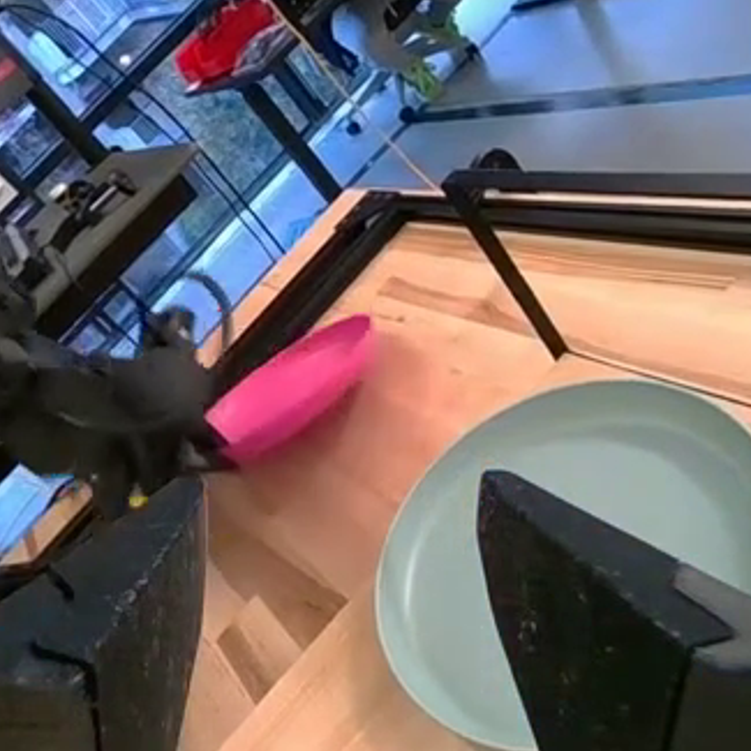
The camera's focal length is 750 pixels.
### From the wrist camera view, is the teal plate near (x=625, y=444) on the gripper's left side? True or false?
False.

### How much farther forward along the gripper's axis is the teal plate near (x=625, y=444) than the fingertips? In centimetres, please. Number only.
24.3

